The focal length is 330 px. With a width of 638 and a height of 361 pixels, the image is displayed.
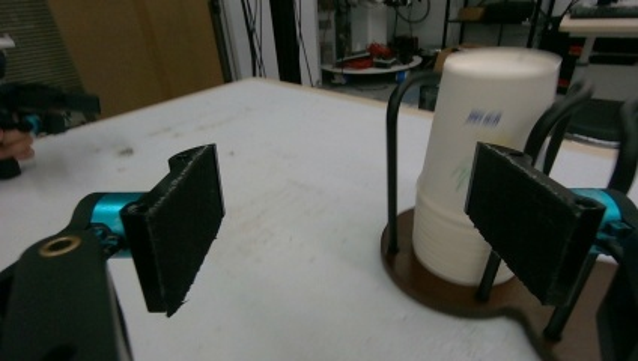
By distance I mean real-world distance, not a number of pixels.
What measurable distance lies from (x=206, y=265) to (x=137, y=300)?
0.051 m

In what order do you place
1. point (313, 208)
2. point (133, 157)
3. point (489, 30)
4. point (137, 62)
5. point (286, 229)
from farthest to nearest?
point (489, 30) → point (137, 62) → point (133, 157) → point (313, 208) → point (286, 229)

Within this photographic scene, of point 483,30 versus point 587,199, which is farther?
point 483,30

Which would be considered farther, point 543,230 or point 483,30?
point 483,30

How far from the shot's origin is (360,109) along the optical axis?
523 millimetres

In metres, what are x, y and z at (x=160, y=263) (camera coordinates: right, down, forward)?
(-0.035, 0.018, 0.072)

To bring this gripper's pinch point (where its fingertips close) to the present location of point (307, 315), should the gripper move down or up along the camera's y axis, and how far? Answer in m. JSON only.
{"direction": "down", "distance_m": 0.077}

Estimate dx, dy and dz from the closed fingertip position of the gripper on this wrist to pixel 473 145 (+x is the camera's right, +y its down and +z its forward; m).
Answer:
(0.069, -0.026, 0.051)

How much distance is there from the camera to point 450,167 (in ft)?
0.584

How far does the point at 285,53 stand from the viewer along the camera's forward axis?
156.9 centimetres

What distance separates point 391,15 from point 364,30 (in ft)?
1.586

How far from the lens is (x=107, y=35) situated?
1.596 meters

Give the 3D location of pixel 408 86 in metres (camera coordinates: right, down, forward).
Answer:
(0.052, -0.055, 0.189)

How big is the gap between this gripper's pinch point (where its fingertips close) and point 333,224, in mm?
173

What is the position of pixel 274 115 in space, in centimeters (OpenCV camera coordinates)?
(-7.1, -10.8, 53.4)

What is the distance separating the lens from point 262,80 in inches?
28.54

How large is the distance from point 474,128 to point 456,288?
0.338 ft

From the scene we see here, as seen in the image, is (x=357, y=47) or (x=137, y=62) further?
(x=357, y=47)

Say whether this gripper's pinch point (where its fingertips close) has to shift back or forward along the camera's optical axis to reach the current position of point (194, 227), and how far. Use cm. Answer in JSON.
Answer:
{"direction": "back", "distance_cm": 2.4}

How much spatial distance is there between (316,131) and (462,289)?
30.9 cm

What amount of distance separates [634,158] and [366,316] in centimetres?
15.2

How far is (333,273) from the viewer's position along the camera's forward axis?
0.774 feet

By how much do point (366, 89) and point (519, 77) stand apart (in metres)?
2.989

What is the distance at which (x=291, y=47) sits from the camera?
1.555 meters

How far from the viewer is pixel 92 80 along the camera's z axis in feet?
5.287

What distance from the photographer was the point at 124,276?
9.89 inches

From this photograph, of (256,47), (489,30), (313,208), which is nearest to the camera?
(313,208)
